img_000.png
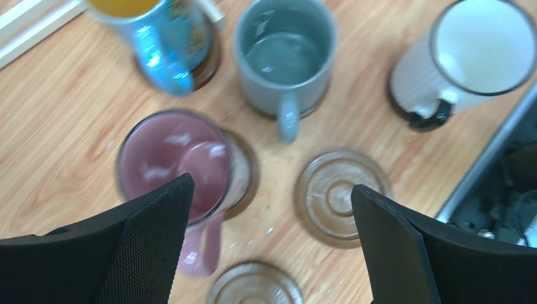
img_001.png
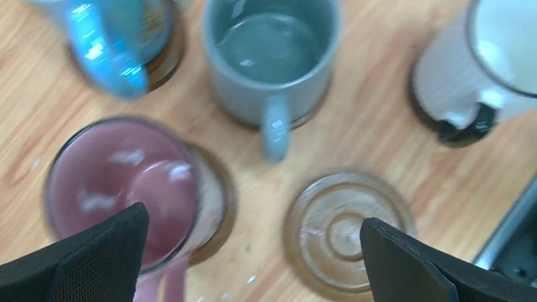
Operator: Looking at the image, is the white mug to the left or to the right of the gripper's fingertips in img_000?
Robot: Right.
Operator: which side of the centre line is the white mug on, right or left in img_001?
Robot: Right.
